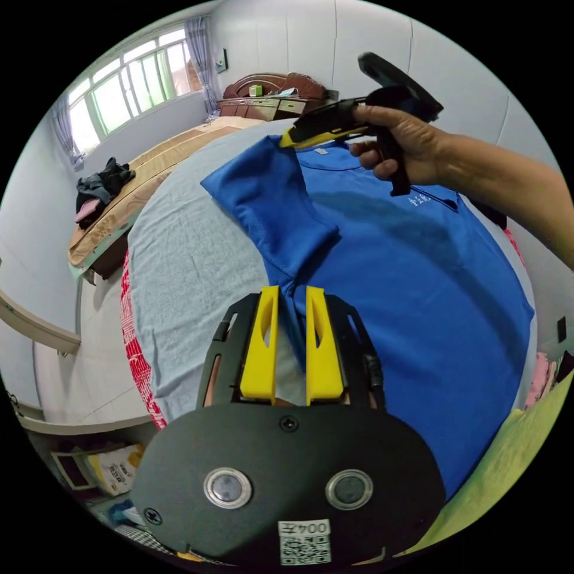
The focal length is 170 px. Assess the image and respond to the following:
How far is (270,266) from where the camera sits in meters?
0.192

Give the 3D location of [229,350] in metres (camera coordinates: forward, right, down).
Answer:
(0.076, -0.029, 0.028)

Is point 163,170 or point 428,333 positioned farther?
point 163,170

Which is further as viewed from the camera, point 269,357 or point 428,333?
point 428,333

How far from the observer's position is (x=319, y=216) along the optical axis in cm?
23.1

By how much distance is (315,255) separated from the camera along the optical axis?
0.204 m

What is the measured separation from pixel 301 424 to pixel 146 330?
8.71 inches

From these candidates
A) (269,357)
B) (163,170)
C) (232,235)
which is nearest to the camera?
(269,357)

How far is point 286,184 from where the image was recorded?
22.4cm

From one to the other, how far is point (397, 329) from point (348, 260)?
3.99 inches

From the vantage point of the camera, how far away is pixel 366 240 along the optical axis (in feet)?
0.705

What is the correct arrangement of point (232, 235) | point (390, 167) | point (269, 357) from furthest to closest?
point (232, 235) > point (390, 167) > point (269, 357)

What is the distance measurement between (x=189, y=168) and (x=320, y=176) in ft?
1.140

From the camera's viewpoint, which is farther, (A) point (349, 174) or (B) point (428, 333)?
(A) point (349, 174)

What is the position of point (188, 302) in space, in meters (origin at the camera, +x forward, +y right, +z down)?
(0.182, -0.122, 0.011)

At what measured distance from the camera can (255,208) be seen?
21.5 cm

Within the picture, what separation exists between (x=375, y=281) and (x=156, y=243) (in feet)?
1.106

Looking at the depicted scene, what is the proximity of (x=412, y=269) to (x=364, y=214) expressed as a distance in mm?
114

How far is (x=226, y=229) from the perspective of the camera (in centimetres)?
22.8

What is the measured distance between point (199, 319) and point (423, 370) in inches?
10.43

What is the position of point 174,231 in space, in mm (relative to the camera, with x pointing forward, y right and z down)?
(233, -193, -104)

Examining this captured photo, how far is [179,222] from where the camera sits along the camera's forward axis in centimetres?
24.0

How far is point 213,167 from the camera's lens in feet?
1.036
